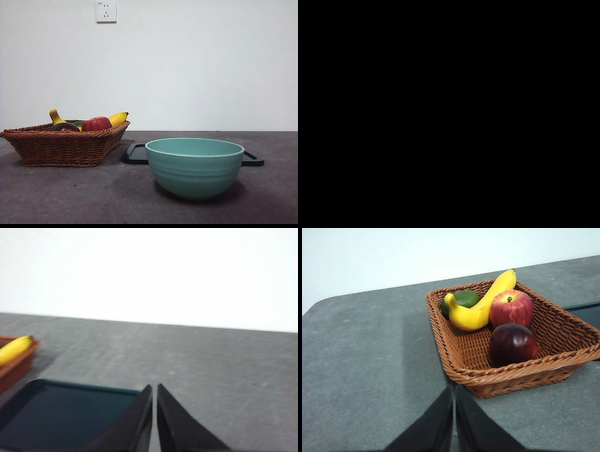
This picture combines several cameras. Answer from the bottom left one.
- Using depth, how far is the point at (223, 349) from the dark tray at (63, 412)? Answer in centimeters. Use a full sentence.
- The estimated distance from the dark tray at (63, 412) to the point at (223, 349) is 43.3 centimetres.
- Give the depth of the dark tray at (63, 412) relative to the camera. Answer in centimeters. Use a full sentence.
- From where the picture was taken, the dark tray at (63, 412) is about 41.6 centimetres away.
- Tell me: the point at (157, 348) or the point at (88, 432), which is nearer the camera? Use a full sentence.
- From the camera's viewpoint, the closer of the point at (157, 348) and the point at (88, 432) is the point at (88, 432).
- distance from camera to the point at (200, 392)? Answer in centimeters. Use a full sentence.
- From the look of it, the point at (200, 392) is 45.7 centimetres from the camera.
- Checking: how far is the point at (281, 407) from my camera right now? Answer in centimeters. Use a full sentence.
- From the lens, the point at (281, 407) is about 41.5 centimetres away.
